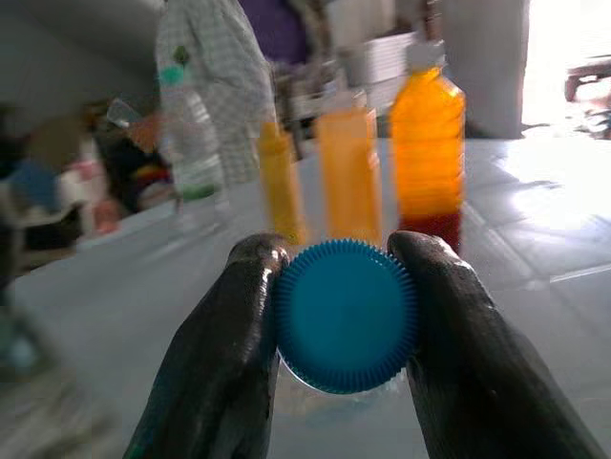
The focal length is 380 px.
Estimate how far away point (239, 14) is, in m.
0.97
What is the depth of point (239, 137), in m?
1.03
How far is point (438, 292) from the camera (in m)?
0.07
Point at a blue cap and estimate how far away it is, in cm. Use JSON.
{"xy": [347, 316], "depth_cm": 7.4}
